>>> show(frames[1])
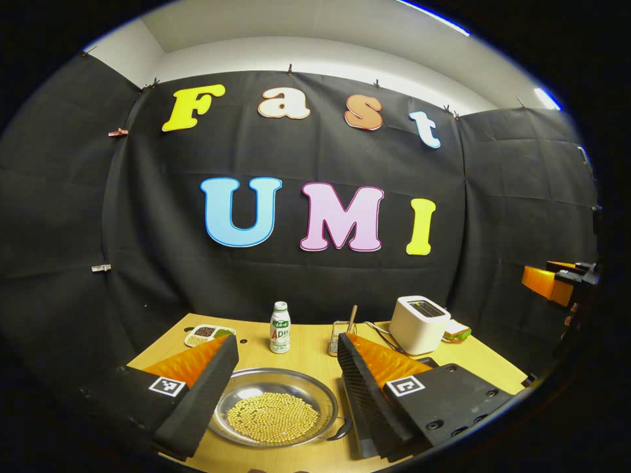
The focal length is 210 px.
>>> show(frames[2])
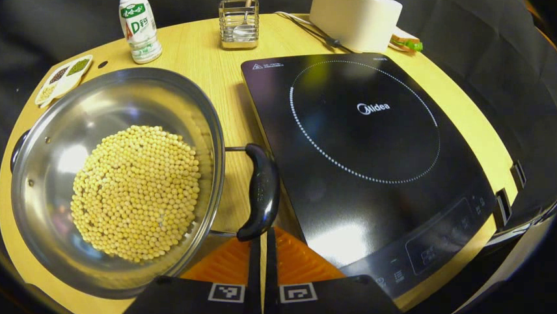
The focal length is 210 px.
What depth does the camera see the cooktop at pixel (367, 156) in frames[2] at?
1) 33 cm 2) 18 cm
2
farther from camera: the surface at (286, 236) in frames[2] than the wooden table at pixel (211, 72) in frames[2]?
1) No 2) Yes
1
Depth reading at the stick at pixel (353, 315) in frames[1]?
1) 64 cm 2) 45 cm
1
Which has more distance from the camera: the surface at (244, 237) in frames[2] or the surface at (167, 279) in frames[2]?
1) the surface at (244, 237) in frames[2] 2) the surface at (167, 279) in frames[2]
1
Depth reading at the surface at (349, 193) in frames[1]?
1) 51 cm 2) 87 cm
2
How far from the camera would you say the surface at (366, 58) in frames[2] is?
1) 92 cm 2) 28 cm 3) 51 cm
2
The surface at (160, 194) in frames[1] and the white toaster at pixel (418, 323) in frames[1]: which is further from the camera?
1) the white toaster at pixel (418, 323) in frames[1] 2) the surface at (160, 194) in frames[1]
2
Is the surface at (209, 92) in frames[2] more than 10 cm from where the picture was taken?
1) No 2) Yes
2
